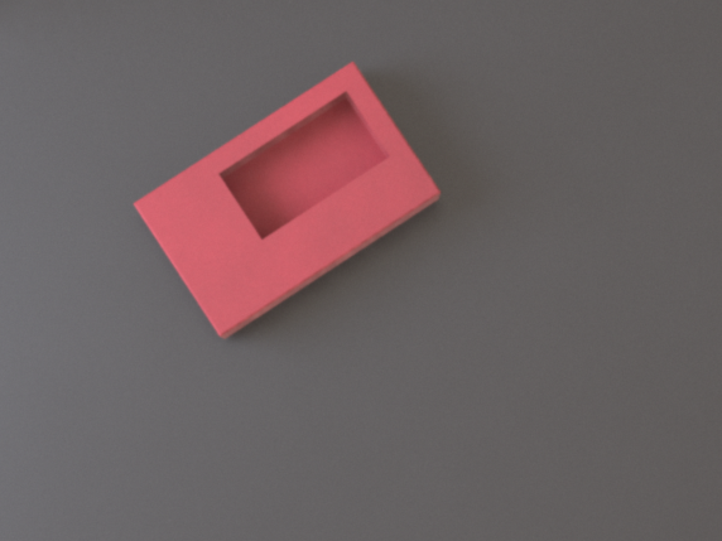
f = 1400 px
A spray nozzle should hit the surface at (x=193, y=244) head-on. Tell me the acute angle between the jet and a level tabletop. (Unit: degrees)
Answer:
90 degrees.
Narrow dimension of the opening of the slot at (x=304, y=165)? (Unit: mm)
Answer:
22 mm.
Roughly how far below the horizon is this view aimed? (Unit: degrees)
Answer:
85 degrees.
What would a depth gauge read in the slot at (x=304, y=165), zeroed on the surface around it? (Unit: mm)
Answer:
9 mm.
